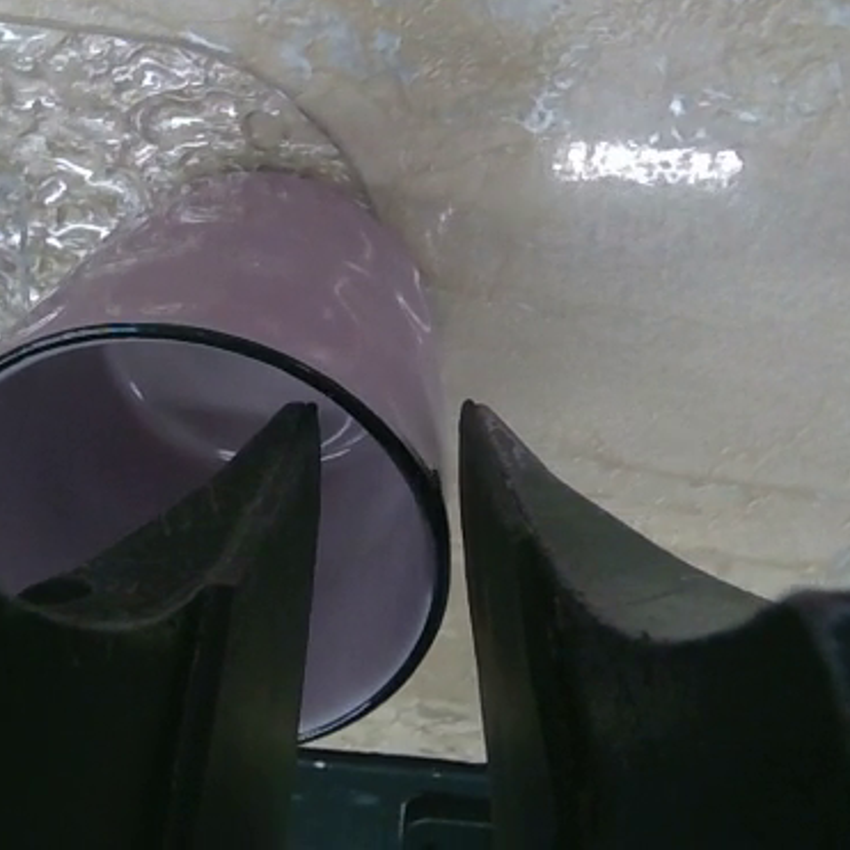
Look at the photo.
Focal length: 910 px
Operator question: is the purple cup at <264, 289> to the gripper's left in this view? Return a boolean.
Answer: true
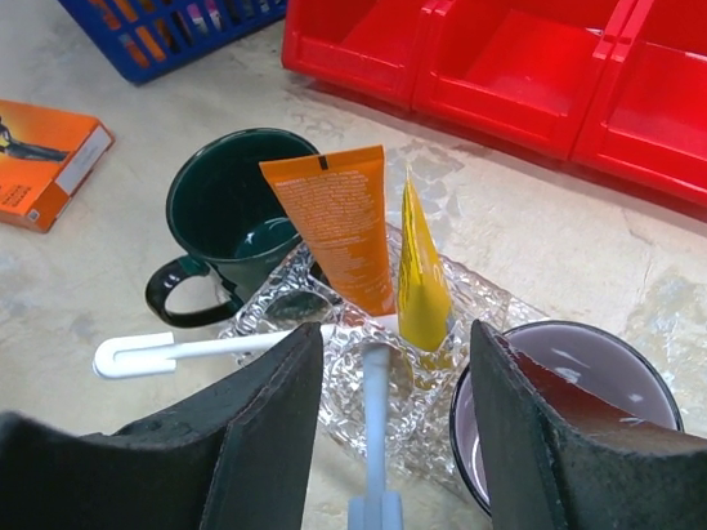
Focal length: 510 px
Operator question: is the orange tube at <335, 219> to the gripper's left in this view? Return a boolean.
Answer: true
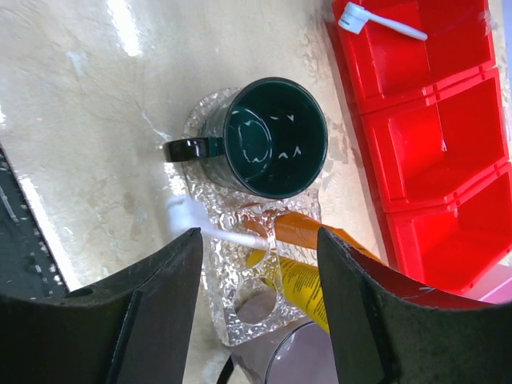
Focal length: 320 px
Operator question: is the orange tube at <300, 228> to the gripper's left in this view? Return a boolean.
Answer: false
